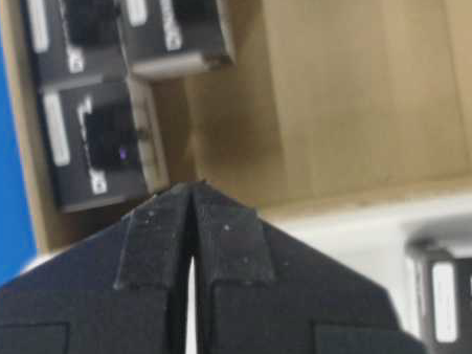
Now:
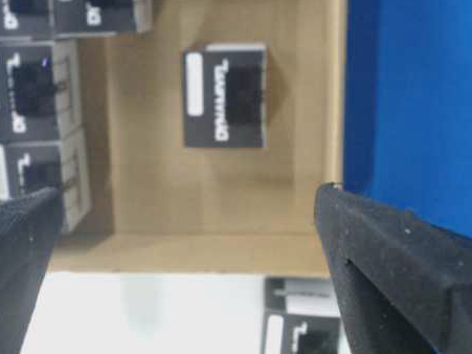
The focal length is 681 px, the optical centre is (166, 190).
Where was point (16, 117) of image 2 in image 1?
[71, 55]
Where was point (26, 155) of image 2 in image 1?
[87, 99]
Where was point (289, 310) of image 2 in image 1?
[456, 254]
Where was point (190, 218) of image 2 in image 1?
[296, 179]
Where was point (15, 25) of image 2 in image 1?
out of view
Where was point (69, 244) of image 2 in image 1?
hidden
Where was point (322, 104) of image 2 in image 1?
[442, 6]
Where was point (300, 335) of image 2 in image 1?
out of view
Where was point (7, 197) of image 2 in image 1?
[67, 158]
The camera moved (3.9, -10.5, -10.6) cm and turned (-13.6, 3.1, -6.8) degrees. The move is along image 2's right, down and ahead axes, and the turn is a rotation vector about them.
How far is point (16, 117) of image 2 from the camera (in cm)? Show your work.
Match in image 1: (71, 55)
Lens distortion: small
With the camera's turn undone = (71, 55) rotated by (13.6, -3.1, 6.8) degrees = (52, -141)
Shift in y = -141 - 117 = -258 px
Pixels from centre = -141 - 190 = -331 px
Depth = (focal length * move down - pixels from centre * move ahead) / shift = (681 * (-10.5) - (-331) * (-10.6)) / (-258) = (-7150.5 - 3508.6) / (-258) = -10659.1 / (-258) = 41.3 cm
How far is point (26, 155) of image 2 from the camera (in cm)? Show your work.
Match in image 1: (87, 99)
Lens distortion: small
With the camera's turn undone = (87, 99) rotated by (13.6, -3.1, 6.8) degrees = (65, -87)
Shift in y = -87 - 155 = -242 px
Pixels from centre = -87 - 190 = -277 px
Depth = (focal length * move down - pixels from centre * move ahead) / shift = (681 * (-10.5) - (-277) * (-10.6)) / (-242) = (-7150.5 - 2936.2) / (-242) = -10086.7 / (-242) = 41.7 cm
